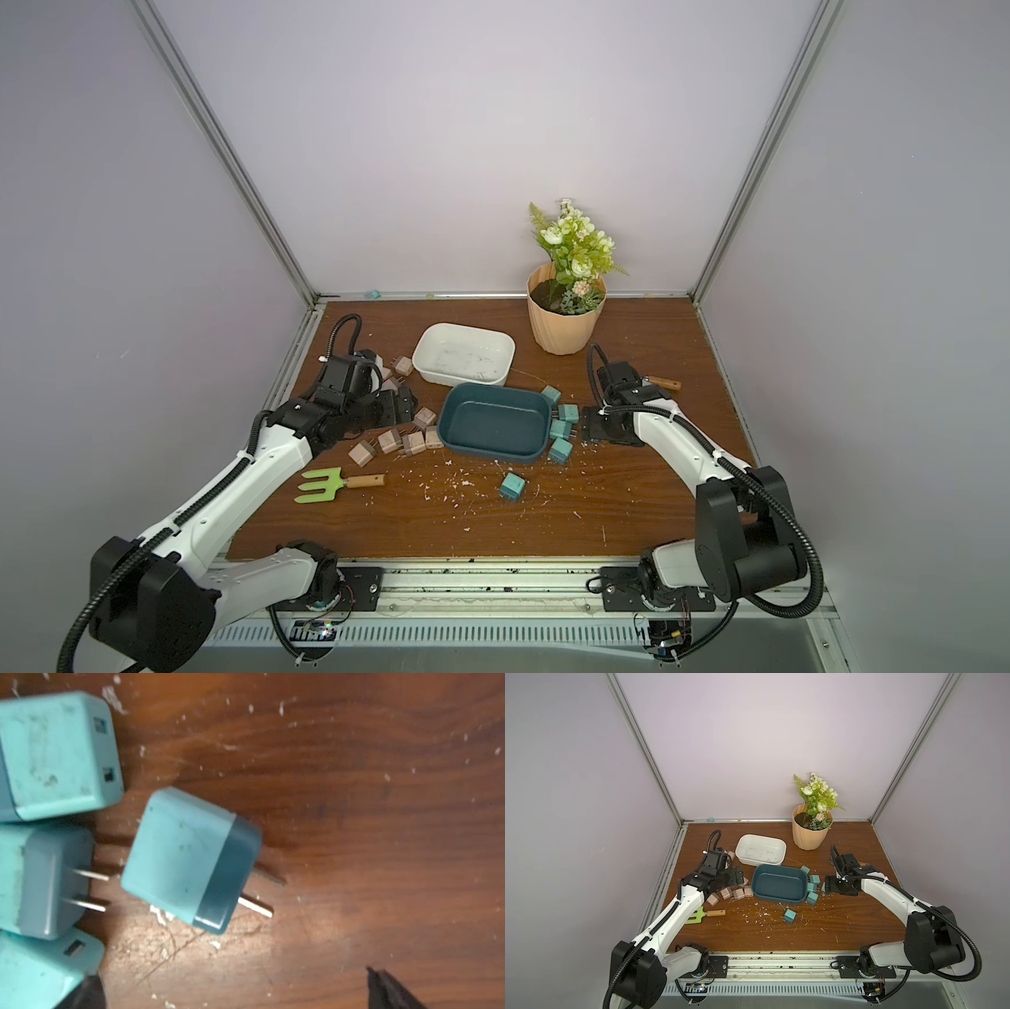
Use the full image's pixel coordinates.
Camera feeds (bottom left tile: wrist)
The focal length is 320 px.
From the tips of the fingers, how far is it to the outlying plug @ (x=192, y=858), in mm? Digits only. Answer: 44
